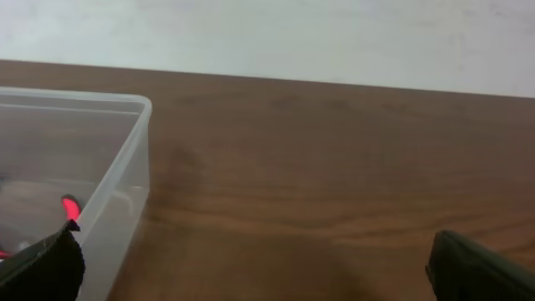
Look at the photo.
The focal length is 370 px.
<question>distance from fingertips to the container @ (62, 139)?</question>
<answer>Approximately 300 millimetres.</answer>
